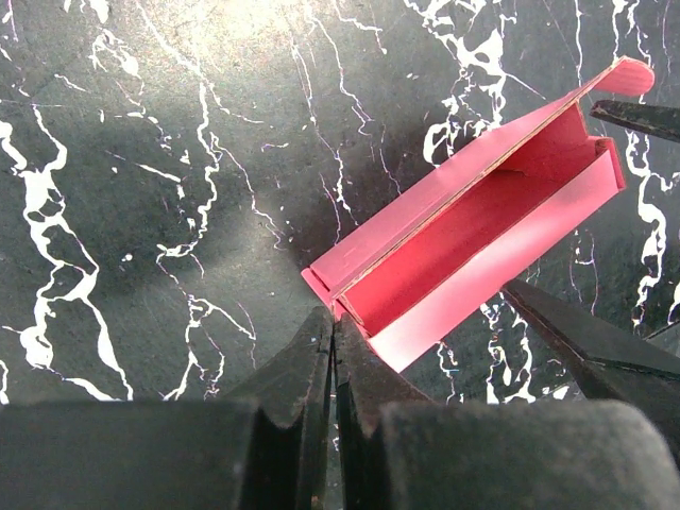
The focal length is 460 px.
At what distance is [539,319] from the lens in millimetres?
166

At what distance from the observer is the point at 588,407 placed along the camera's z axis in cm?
3.3

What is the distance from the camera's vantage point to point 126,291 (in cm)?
21.1

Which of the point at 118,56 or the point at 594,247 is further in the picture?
the point at 594,247

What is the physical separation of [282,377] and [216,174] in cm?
14.6

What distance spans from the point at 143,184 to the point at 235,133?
46 millimetres

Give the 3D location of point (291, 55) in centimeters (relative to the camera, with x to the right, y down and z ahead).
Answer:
(-2.2, -8.9, 20.6)

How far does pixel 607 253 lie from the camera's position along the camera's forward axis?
31.4cm

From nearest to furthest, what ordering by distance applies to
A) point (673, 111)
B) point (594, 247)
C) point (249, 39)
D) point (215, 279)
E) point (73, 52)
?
point (673, 111), point (73, 52), point (249, 39), point (215, 279), point (594, 247)

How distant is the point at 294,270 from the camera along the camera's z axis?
238 millimetres

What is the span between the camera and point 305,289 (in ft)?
0.80

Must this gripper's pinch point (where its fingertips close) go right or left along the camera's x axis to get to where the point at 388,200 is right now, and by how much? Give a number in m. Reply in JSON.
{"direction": "right", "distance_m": 0.028}

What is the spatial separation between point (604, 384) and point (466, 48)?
0.571ft

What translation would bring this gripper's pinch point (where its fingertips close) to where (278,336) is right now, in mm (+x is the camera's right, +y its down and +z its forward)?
(-30, 24, 96)

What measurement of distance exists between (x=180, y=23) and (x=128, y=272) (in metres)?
0.11

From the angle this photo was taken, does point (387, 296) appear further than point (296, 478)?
Yes

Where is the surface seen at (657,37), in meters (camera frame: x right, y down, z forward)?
(0.191, -0.131, 0.274)

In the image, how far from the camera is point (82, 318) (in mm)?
208

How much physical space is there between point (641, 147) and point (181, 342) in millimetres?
304

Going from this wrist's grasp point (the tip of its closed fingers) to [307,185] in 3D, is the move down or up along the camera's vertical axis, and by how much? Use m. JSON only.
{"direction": "up", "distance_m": 0.053}

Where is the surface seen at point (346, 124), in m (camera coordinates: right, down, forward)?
(0.003, -0.063, 0.224)

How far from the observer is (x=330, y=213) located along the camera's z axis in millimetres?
235

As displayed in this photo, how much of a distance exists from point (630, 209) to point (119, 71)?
31.5 cm

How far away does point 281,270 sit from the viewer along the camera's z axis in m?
0.23

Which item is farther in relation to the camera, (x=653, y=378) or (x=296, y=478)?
(x=653, y=378)

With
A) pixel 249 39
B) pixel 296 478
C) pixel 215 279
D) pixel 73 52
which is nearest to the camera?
pixel 296 478

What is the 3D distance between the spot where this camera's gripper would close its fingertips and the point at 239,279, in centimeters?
9.3
